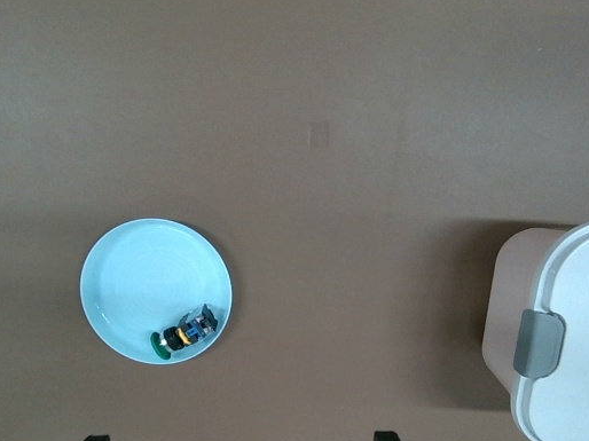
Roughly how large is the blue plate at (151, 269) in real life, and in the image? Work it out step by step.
True span: about 18.3 cm
Edge pixels: (80, 291), (230, 291)
Span in the image = 230 - 80 = 150 px
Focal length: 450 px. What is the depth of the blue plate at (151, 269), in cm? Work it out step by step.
Distance from the camera = focal length * true span / span in the image = 450 * 18.3 / 150 = 54.9 cm
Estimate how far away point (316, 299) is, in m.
0.561
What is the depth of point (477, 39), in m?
0.491
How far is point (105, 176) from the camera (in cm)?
52.6
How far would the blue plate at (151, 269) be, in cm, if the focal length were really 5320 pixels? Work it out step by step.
Distance from the camera = focal length * true span / span in the image = 5320 * 18.3 / 150 = 649.0 cm
